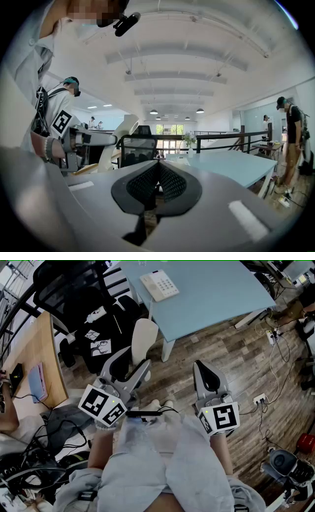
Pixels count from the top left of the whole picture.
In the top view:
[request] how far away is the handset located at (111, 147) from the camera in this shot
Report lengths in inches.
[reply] 7.0 in
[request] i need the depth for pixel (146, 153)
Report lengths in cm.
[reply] 93.7 cm
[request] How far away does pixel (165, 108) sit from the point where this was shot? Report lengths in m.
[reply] 6.198 m
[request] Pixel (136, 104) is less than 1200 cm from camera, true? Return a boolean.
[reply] true
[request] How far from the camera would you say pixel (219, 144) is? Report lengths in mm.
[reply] 2229 mm
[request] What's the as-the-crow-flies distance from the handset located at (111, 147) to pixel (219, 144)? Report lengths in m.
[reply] 3.191 m
